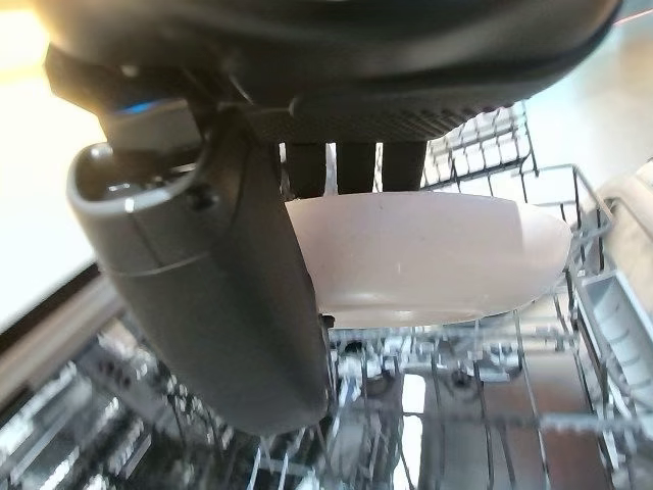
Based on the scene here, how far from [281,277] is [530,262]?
8.7 centimetres

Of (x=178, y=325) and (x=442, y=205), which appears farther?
(x=442, y=205)

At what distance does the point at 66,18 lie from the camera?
1.52 inches

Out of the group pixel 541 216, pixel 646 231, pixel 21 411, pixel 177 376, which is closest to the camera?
pixel 177 376

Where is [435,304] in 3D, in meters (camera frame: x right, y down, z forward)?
(0.036, 0.016, 0.100)

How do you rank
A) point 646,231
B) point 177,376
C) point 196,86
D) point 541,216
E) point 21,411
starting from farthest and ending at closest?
point 646,231, point 21,411, point 541,216, point 177,376, point 196,86

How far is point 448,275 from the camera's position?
99mm

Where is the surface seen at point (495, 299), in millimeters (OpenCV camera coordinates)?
(58, 15, 105)

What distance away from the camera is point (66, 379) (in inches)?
8.47

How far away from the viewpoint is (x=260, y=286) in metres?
0.06

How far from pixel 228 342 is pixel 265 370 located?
0.52 inches

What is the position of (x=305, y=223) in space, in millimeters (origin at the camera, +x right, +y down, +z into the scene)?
(-6, -10, 93)

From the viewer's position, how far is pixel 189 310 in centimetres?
6.1

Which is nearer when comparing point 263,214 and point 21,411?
point 263,214

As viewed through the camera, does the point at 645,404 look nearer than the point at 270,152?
No

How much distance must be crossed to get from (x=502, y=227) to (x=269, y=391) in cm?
8.8

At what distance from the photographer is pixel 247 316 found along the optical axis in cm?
6.5

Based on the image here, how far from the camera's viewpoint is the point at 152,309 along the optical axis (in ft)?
0.20

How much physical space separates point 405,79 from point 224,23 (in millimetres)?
29

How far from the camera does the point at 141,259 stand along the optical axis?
0.178ft

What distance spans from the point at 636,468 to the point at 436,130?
0.27 metres

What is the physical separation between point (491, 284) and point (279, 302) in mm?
74

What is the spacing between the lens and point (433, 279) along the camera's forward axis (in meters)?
0.10
